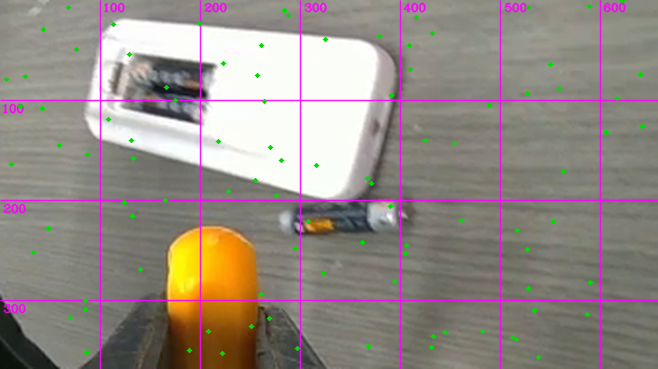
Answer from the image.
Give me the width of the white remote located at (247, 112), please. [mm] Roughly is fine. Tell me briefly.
roughly 49 mm
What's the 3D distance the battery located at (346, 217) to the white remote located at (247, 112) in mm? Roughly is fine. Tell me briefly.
Somewhere around 48 mm.
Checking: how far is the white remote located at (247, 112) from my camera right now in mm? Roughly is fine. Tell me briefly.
It's 248 mm away.
